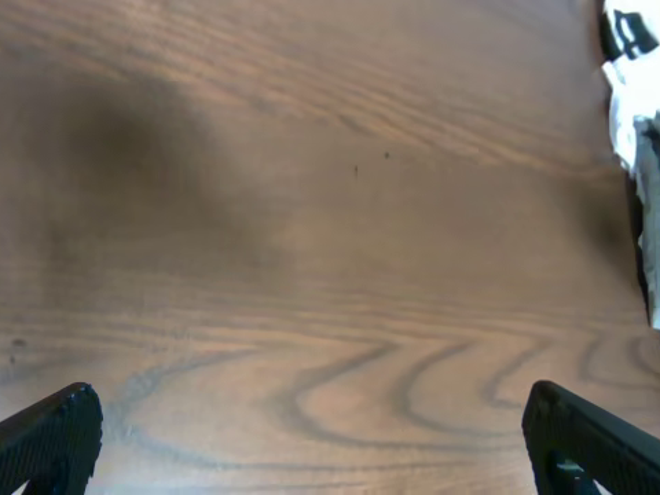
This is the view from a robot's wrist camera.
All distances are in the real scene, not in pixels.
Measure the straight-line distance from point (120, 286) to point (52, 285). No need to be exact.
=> 4 cm.
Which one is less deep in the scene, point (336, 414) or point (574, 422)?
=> Point (574, 422).
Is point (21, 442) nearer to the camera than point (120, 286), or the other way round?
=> Point (21, 442).
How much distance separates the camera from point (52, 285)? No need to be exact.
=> 25 cm.
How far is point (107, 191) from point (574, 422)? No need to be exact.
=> 27 cm.
